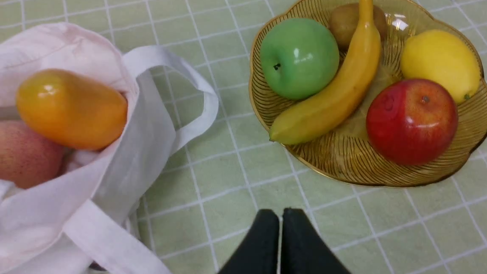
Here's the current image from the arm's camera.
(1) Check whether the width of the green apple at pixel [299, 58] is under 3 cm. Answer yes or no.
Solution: No
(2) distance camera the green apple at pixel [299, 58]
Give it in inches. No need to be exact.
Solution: 14 in
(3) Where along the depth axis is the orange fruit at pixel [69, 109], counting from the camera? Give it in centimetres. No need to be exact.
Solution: 28 cm
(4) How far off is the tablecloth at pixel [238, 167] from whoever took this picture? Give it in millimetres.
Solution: 378 mm
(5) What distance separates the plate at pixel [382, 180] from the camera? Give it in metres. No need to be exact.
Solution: 0.36 m
